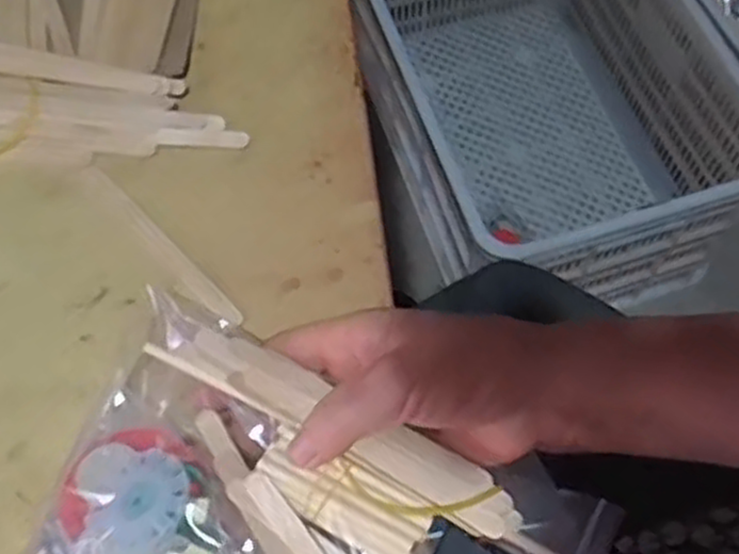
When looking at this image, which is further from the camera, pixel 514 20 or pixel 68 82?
pixel 514 20

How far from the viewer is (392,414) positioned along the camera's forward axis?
311 mm

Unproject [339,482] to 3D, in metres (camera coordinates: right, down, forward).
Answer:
(-0.010, 0.081, 0.332)

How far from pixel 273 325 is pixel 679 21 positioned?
92.1cm

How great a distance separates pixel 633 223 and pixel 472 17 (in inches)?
26.23

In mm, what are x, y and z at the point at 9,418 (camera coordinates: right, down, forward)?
(-159, 62, 392)

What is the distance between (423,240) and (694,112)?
445 mm

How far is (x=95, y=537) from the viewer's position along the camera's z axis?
0.337m

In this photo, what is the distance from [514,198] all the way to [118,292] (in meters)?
0.960

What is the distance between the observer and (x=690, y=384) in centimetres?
32.8

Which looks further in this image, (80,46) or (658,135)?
(658,135)

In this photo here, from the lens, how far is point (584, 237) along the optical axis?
0.924 m

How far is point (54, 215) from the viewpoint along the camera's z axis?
0.433m

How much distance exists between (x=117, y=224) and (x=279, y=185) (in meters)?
0.083

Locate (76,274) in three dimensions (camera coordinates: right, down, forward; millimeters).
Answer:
(-142, -2, 420)

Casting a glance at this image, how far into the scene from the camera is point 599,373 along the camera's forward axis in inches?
12.59

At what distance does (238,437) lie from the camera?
0.360 meters

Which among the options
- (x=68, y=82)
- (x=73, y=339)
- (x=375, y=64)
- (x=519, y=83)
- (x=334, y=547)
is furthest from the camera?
(x=519, y=83)

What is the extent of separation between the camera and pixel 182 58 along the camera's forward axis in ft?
1.535

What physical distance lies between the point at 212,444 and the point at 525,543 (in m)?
0.137

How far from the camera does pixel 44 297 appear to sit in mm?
416

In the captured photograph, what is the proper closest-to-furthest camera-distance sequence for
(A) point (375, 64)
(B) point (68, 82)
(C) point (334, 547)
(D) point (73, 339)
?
(C) point (334, 547) < (D) point (73, 339) < (B) point (68, 82) < (A) point (375, 64)

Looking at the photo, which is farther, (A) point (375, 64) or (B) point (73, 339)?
(A) point (375, 64)
